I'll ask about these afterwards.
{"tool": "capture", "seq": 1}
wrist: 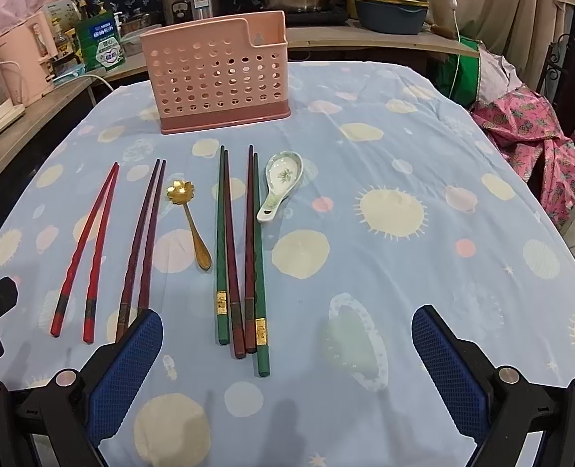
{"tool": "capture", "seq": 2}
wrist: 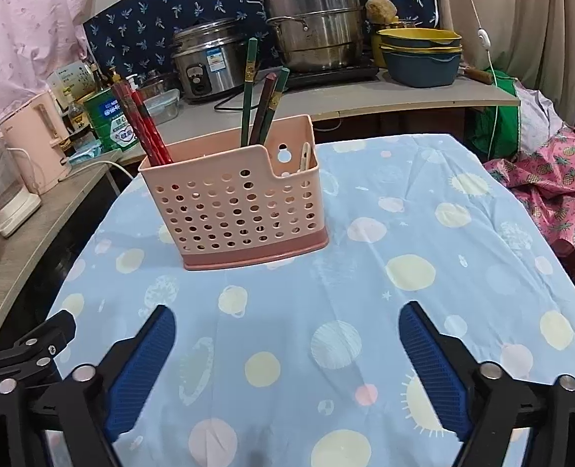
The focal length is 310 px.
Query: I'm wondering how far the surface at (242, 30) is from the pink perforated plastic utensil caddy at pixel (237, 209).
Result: Around 39.9 inches.
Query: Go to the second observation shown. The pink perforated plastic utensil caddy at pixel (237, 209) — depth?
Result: Around 12.8 inches.
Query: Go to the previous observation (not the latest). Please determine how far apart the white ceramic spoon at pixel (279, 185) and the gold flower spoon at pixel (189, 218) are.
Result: Around 3.6 inches.
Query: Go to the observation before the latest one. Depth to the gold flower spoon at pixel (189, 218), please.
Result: Around 11.0 inches.
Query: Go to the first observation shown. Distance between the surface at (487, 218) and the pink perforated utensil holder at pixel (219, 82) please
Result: Around 13.7 inches.
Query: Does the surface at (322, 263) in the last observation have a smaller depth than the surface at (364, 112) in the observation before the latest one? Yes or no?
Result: Yes.
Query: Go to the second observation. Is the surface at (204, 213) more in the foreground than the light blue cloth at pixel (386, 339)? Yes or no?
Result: No.
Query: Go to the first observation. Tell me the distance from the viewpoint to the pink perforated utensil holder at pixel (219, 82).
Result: Around 14.0 inches.
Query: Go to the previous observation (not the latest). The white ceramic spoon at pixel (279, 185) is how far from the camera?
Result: Around 11.8 inches.
